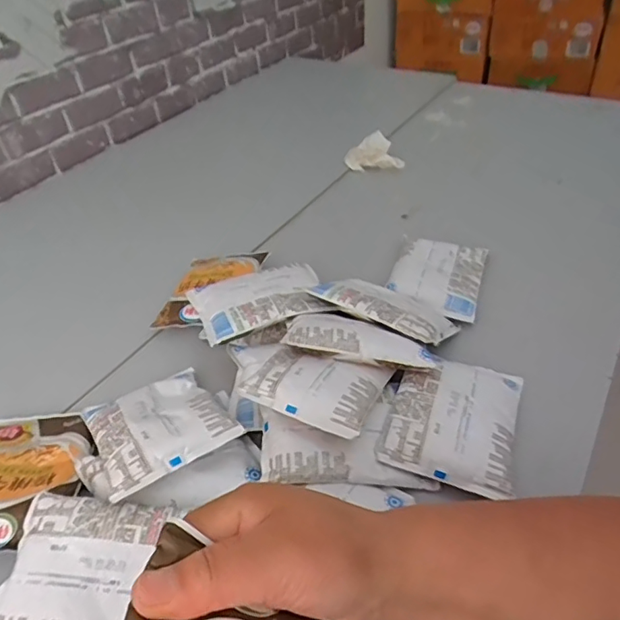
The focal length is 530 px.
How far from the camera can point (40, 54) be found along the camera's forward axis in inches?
30.25

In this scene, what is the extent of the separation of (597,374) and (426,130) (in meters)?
1.16

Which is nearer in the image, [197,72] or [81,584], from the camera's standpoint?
[81,584]

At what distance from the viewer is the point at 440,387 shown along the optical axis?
1.408 feet

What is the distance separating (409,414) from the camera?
0.41 metres

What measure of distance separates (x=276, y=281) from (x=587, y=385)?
1.60 metres

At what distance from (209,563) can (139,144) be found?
889mm

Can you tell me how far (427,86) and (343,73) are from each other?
23.0 centimetres

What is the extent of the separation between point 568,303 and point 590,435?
0.58 meters

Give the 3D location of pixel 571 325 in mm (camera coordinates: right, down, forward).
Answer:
(806, 49, 1633)

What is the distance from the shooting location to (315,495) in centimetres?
26.3

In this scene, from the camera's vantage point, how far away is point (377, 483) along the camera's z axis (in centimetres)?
38.3

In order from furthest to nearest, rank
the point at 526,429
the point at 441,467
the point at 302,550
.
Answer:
the point at 526,429 → the point at 441,467 → the point at 302,550

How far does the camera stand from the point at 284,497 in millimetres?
258

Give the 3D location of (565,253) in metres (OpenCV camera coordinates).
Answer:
(0.686, -0.151, 1.419)

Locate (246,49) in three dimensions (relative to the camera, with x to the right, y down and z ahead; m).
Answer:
(-0.133, -0.550, 1.118)

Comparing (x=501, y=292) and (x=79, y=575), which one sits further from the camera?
(x=501, y=292)

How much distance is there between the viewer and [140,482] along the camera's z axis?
14.15 inches

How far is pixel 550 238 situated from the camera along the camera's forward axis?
1.36 meters

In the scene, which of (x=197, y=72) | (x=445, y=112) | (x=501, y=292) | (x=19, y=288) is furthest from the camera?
(x=501, y=292)

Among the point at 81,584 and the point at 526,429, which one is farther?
the point at 526,429

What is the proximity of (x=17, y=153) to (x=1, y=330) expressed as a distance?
0.27 m

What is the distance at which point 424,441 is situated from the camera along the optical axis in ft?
1.27
